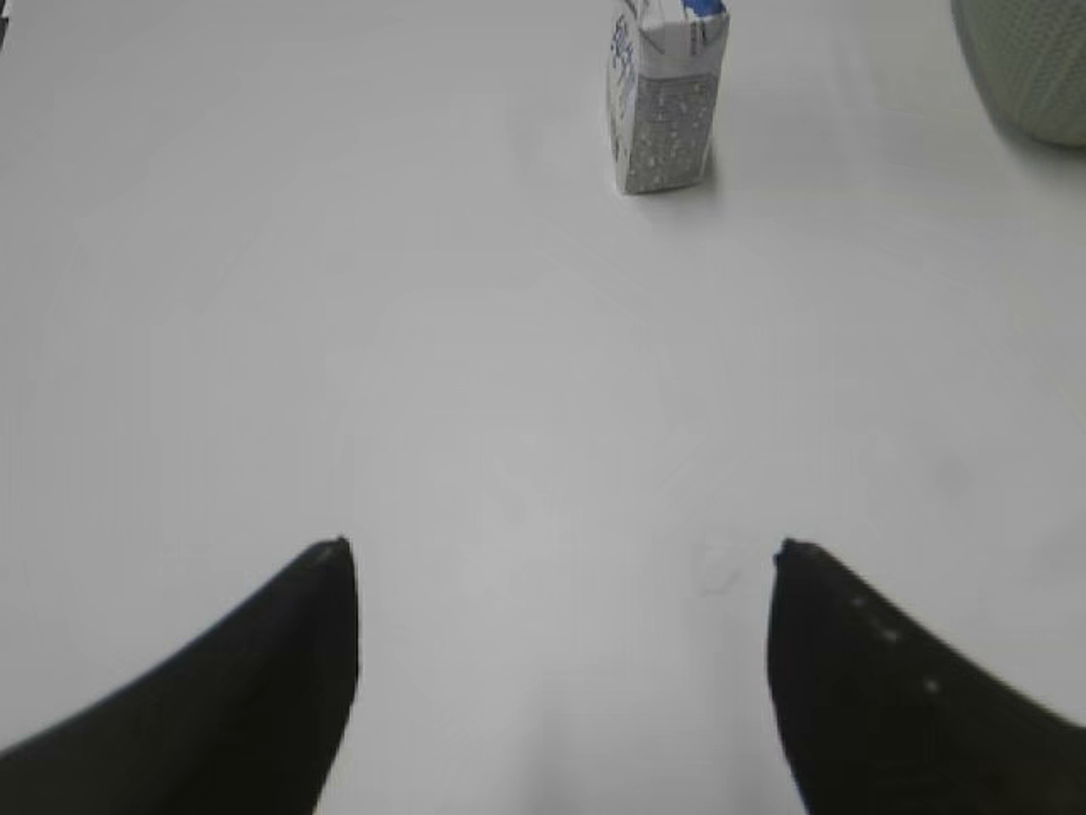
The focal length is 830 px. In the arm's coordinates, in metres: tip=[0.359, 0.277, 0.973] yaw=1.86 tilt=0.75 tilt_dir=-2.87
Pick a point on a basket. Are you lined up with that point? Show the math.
Basket: at (1035, 68)
Where the gripper would land if lowered straight down: (543, 683)
Offset right in the image ≈ 0.219 m
Offset up in the image ≈ 0.262 m
Image right, in the arm's axes = (cos(yaw), sin(yaw)) = (cos(1.86), sin(1.86)) = (-0.285, 0.958)
Image up, in the arm's axes = (-sin(yaw), cos(yaw)) = (-0.958, -0.285)
Move = offset right * image right + offset up * image up = 0.219 * (-0.285, 0.958) + 0.262 * (-0.958, -0.285) = (-0.313, 0.135) m
Goal = tip + move = (0.359, 0.277) + (-0.313, 0.135) = (0.046, 0.412) m
Length of the move = sqrt((-0.313)^2 + 0.135^2) = 0.341 m
Lined up (within 0.02 m)? 0.341 >= 0.02, so no
